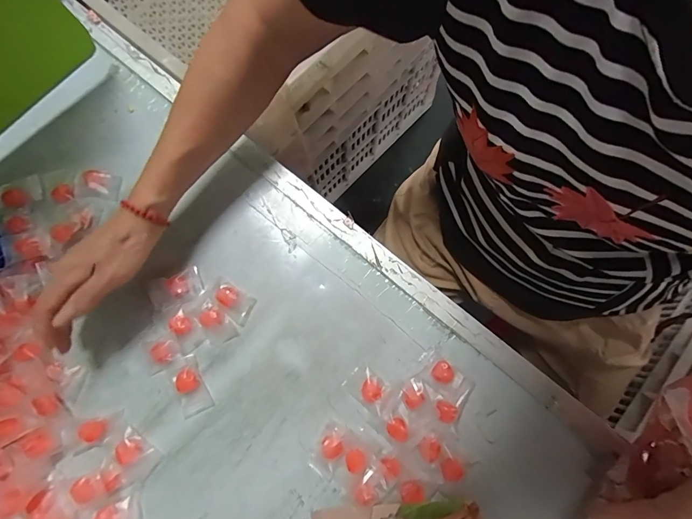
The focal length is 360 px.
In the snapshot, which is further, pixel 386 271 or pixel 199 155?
pixel 386 271

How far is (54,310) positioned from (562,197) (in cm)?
42.6

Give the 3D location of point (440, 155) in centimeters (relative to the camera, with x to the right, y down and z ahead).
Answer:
(12.8, -14.1, 48.3)

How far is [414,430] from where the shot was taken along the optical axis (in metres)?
0.350

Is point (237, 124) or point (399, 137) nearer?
point (237, 124)

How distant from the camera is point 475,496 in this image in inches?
13.57

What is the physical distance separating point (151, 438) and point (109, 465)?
0.043m

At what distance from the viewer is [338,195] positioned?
3.801ft

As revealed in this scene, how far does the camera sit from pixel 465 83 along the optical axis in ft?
0.828

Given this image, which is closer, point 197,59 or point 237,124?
point 197,59

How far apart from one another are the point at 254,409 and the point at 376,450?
129 mm

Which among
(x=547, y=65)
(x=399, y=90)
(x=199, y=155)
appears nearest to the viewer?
(x=547, y=65)

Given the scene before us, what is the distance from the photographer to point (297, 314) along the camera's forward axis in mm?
384

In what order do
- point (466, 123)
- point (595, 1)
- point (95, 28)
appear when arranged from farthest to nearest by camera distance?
point (95, 28) > point (466, 123) > point (595, 1)

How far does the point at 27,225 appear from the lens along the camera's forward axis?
0.405 metres

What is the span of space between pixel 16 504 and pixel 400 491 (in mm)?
351

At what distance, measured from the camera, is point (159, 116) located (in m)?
0.444

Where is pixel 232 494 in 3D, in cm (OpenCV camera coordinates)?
(-11.1, 23.2, 35.1)

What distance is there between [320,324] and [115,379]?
0.219m

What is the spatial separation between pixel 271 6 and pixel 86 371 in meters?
0.391

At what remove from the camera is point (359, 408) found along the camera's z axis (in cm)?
36.4

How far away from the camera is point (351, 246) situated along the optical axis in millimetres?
396

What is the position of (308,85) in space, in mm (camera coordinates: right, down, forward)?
(-50, -231, 473)
